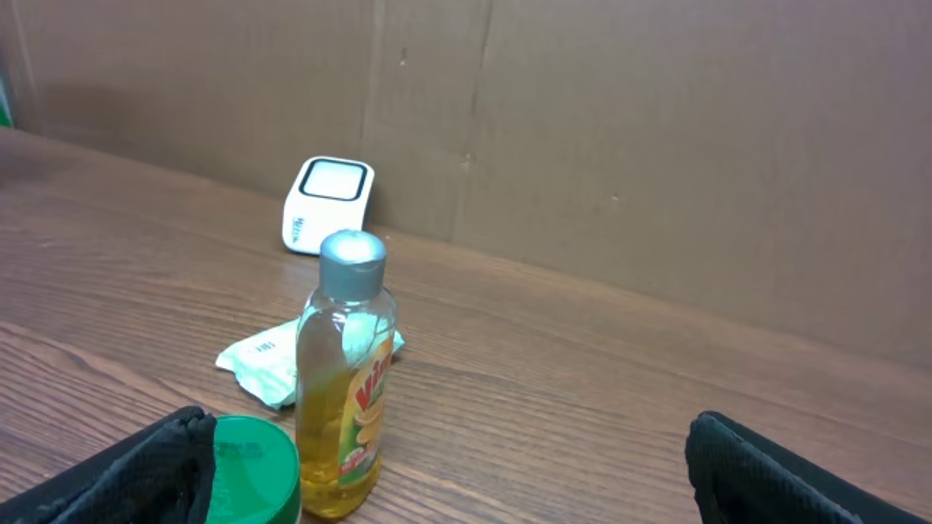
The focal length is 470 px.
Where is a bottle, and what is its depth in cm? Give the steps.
Position in the image: (351, 310)
Edge pixels: (297, 369), (384, 379)
Span in the image = sqrt((384 - 297)^2 + (379 - 369)^2) = 88 px
Actual span ≈ 4.3 cm
Depth = focal length * actual span / span in the image = 470 * 4.3 / 88 = 23.0 cm
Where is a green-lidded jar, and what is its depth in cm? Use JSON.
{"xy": [257, 488], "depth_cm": 18.9}
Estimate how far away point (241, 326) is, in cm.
41.4
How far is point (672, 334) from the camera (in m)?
0.53
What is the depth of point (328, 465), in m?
0.25
